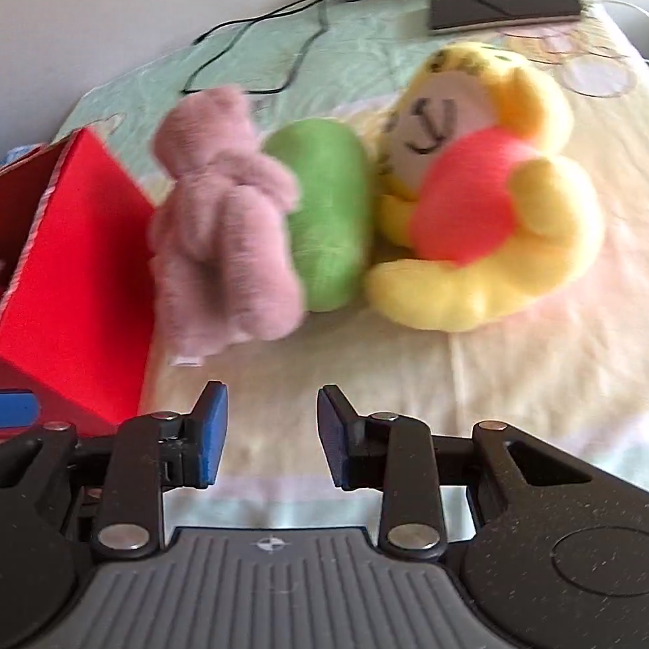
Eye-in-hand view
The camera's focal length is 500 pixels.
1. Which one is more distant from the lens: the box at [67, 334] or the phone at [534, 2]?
That's the phone.
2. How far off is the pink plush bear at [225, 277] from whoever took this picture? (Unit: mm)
Approximately 246 millimeters.
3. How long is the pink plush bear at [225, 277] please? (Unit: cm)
It measures roughly 14.9 centimeters.
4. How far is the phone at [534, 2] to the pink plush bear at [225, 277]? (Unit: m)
That's roughly 0.415 meters.
